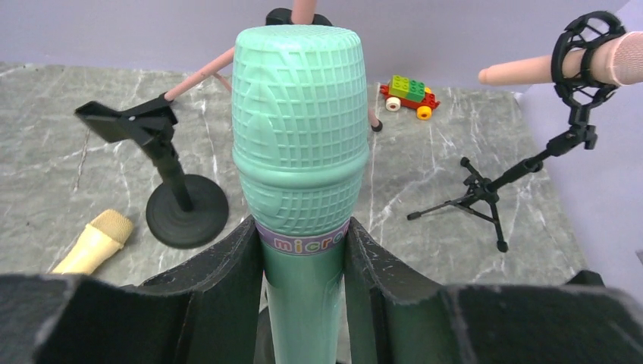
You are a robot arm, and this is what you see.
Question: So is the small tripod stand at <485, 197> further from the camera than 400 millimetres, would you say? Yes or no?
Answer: Yes.

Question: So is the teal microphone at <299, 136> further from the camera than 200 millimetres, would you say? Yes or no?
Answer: No.

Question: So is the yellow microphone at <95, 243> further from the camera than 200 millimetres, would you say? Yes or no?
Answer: Yes.

